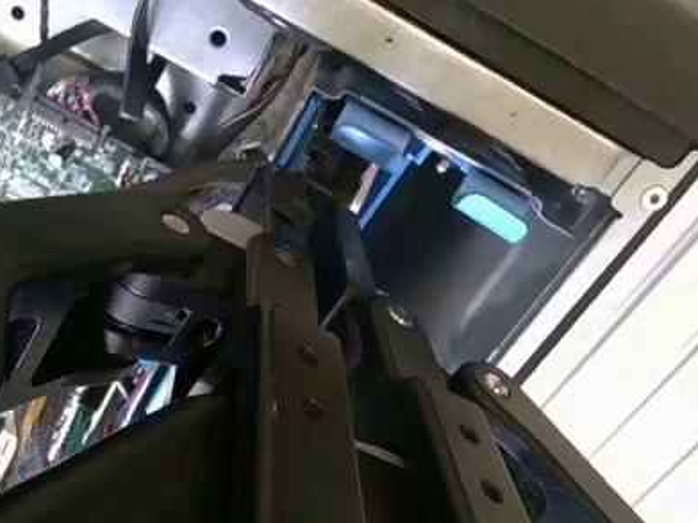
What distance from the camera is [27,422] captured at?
0.865 feet

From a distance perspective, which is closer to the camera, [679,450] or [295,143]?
[295,143]

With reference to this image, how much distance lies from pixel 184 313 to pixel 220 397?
2.2 centimetres

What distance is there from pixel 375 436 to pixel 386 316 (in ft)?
0.080

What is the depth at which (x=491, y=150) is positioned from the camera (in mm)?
157

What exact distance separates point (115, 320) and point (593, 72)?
96mm

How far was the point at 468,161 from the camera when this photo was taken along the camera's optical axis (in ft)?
0.516

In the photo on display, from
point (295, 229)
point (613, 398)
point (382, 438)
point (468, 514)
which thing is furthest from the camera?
point (613, 398)

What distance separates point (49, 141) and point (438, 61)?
0.705ft

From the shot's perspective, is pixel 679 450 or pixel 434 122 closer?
pixel 434 122

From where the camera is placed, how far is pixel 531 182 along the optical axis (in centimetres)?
15.9

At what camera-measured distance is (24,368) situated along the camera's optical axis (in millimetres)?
88

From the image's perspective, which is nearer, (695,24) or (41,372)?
(41,372)

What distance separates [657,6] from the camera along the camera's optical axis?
13.0 cm

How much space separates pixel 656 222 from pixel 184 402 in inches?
4.21

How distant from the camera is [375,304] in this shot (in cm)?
12.3

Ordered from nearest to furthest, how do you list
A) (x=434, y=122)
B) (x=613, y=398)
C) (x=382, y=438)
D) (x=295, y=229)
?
(x=382, y=438), (x=295, y=229), (x=434, y=122), (x=613, y=398)

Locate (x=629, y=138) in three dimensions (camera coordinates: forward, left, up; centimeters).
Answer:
(14.1, -5.3, 2.4)

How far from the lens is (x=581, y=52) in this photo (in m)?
0.133

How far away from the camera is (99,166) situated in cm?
29.6

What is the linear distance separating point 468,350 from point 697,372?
21.5 centimetres

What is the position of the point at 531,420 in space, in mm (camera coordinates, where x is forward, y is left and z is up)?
(114, -28, -25)

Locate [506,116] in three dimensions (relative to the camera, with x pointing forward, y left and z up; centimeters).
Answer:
(13.9, -3.0, 2.8)
